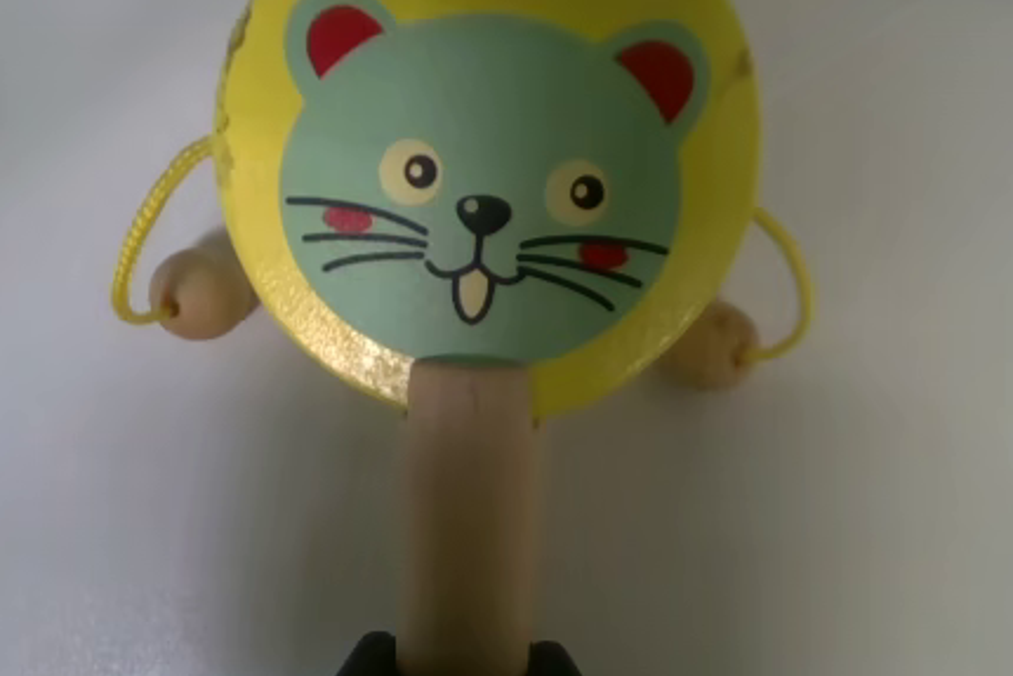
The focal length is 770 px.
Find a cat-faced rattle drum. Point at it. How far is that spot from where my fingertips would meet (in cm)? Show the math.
Where the fingertips would meet: at (469, 649), depth ≈ 9.9 cm
Cat-faced rattle drum: at (479, 144), depth ≈ 7.8 cm
Ahead = object depth - fingertip depth = 7.8 - 9.9 = -2.1 cm
Right of the fingertips ≈ 0.1 cm
Down from the fingertips ≈ -5.8 cm
Distance = sqrt(ahead^2 + right^2 + down^2) = sqrt((-2.1)^2 + 0.1^2 + (-5.8)^2) = 6.2 cm
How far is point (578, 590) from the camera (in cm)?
11.0
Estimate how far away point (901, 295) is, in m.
0.113
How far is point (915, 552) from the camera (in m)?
0.112
